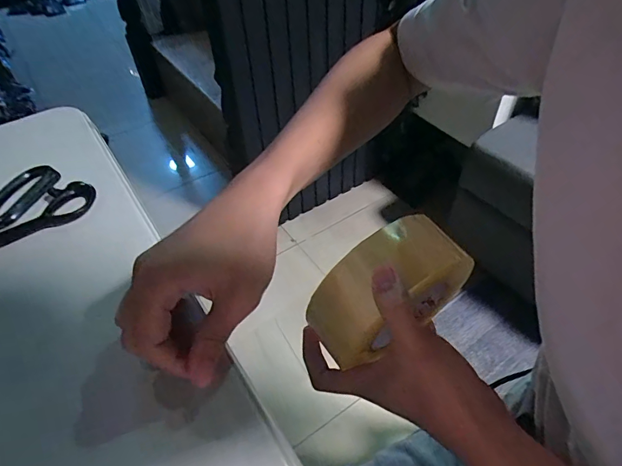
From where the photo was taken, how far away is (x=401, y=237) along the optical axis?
0.297 meters

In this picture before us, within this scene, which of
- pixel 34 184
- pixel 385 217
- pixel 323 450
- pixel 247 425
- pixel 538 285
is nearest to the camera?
pixel 247 425

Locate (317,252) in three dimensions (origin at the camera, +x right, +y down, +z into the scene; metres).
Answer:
(0.023, 0.065, 1.409)

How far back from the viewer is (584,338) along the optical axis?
0.847ft

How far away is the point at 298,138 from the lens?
31.5 cm

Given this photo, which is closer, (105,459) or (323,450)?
(105,459)

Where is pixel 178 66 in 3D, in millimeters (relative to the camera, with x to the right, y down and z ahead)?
(-528, -663, 1657)

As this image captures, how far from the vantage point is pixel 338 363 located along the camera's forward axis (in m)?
0.333

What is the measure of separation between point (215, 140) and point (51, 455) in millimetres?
1410

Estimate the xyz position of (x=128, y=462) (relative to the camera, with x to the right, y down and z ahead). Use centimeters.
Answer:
(-11.1, 14.0, 25.4)

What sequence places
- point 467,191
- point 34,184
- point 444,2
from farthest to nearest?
1. point 467,191
2. point 34,184
3. point 444,2

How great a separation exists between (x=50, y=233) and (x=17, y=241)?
0.091ft

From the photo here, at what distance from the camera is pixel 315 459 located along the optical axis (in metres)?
0.912

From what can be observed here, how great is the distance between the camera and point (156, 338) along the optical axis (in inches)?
10.13

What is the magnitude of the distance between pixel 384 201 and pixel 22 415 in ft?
4.191

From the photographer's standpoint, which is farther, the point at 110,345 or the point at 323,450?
the point at 323,450

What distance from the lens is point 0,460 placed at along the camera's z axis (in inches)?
10.24

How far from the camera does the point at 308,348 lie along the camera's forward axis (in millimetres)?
338

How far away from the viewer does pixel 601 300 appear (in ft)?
0.800

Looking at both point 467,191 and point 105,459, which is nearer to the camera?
point 105,459

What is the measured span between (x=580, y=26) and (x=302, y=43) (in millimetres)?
949

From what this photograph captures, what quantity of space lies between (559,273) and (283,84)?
3.158 ft

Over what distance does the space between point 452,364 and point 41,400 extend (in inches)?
10.81
